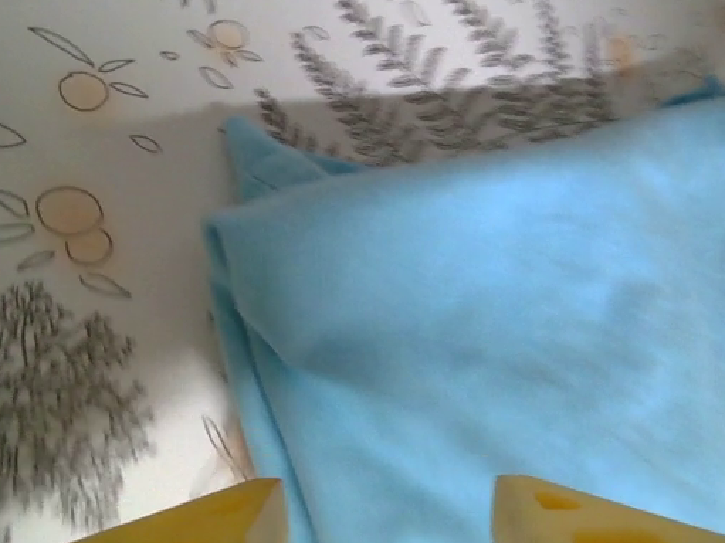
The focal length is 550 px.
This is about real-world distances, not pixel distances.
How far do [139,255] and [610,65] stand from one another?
169 millimetres

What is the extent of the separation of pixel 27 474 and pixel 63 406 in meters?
0.013

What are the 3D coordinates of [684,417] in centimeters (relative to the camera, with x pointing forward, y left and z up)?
(14.9, -9.0, -4.1)

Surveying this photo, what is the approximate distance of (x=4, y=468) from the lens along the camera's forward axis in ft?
0.329

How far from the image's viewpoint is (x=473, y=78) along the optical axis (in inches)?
6.36

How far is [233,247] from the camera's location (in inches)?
4.04

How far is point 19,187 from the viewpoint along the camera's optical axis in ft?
0.346

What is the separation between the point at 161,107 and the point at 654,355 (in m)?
0.138

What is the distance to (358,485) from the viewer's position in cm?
11.5

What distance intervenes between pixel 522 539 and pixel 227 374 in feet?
0.233

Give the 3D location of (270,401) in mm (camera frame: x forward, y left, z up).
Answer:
(116, 19, -28)

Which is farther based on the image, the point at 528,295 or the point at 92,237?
the point at 528,295

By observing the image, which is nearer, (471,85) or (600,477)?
(600,477)

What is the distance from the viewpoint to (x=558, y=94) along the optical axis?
0.179 metres

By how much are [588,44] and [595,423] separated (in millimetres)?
128

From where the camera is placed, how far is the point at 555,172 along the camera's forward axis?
137mm

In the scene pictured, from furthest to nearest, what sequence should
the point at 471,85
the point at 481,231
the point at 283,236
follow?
the point at 471,85, the point at 481,231, the point at 283,236

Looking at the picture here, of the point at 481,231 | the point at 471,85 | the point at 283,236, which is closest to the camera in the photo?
the point at 283,236

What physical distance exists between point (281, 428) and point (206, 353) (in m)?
0.023

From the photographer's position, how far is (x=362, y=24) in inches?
5.70

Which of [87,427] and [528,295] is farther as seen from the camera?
[528,295]

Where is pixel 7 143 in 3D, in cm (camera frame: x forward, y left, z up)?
(10.5, 6.6, 2.4)

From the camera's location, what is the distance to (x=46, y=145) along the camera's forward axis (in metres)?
0.108
